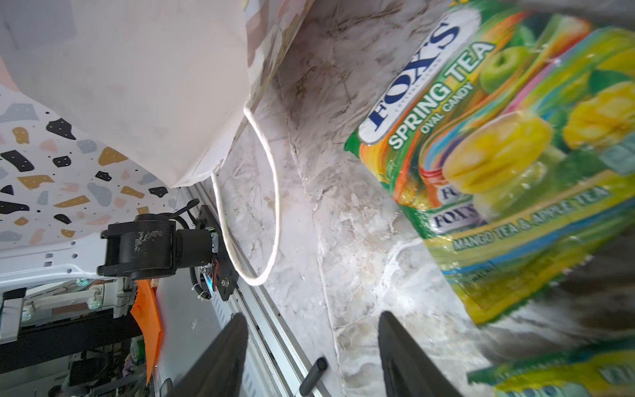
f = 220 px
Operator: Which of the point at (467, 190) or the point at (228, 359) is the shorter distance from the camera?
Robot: the point at (228, 359)
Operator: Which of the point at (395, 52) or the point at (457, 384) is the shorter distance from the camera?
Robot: the point at (457, 384)
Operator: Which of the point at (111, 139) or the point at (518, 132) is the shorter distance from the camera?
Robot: the point at (518, 132)
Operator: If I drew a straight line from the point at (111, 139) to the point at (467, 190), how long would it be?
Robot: 272 mm
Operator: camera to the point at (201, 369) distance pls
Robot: 64 mm
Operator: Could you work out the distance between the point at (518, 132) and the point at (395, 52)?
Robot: 126 mm
